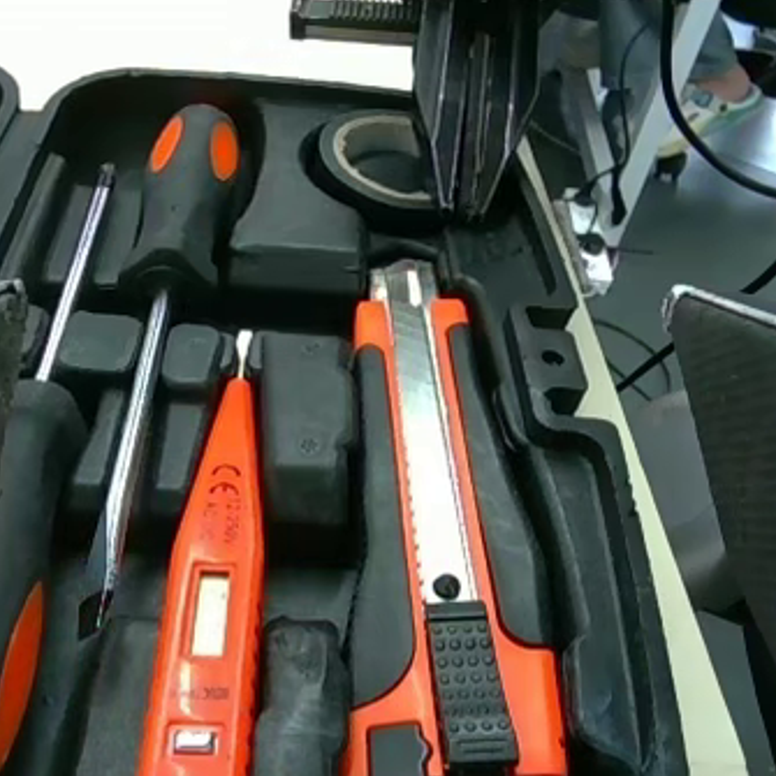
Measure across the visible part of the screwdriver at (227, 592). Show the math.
Physical size ≈ 1.7 cm
Edges: (166, 588), (263, 595)
Size in the image = √((263 - 166)² + (595 - 588)²) = 97 px
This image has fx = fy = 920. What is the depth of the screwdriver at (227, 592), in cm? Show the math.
Depth = focal length · physical size / size in the image = 920 · 1.7 / 97 = 16.1 cm
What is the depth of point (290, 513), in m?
0.183
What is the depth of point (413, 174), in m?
0.264
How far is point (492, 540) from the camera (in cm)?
17.5
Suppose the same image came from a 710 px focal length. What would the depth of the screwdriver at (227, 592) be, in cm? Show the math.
Depth = focal length · physical size / size in the image = 710 · 1.7 / 97 = 12.4 cm
